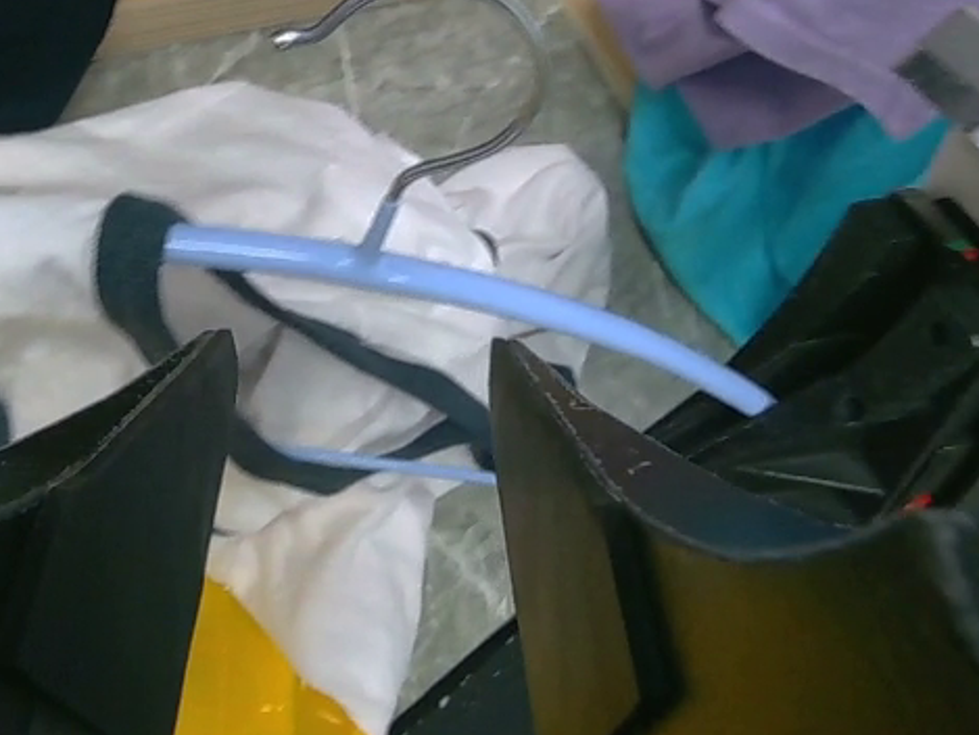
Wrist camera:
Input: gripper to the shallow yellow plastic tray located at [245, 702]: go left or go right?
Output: left
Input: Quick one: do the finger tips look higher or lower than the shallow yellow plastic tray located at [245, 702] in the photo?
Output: higher
